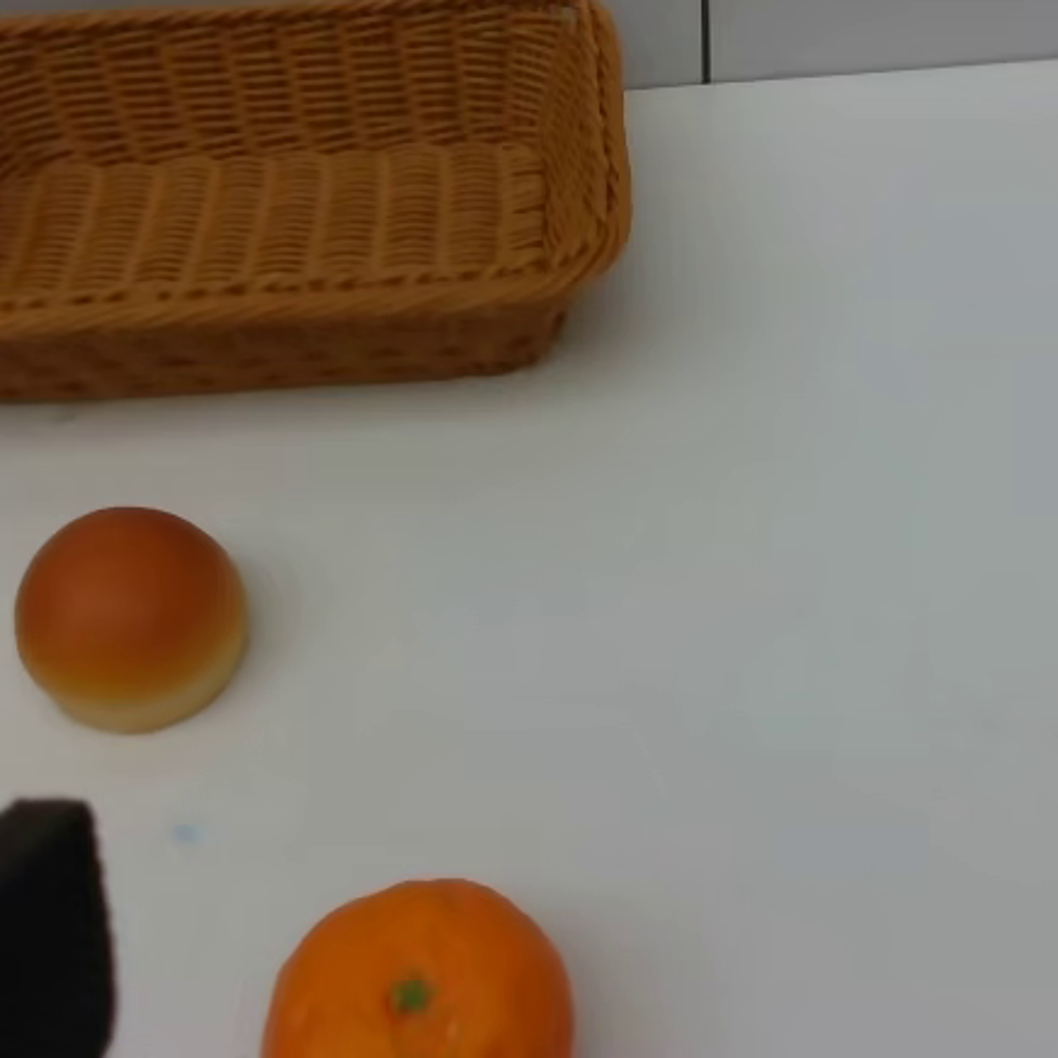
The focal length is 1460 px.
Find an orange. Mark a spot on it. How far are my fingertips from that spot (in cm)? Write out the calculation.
Where the fingertips would meet: at (670, 861), depth ~ 12.0 cm
Orange: at (421, 971), depth ~ 32.3 cm
Ahead = object depth - fingertip depth = 32.3 - 12.0 = 20.3 cm
Right of the fingertips ~ -4.7 cm
Down from the fingertips ~ 7.6 cm
Distance = sqrt(ahead**2 + right**2 + down**2) = sqrt(20.3**2 + (-4.7)**2 + 7.6**2) = 22.2 cm
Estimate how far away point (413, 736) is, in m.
0.448
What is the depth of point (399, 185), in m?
0.630
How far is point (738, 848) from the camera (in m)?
0.416
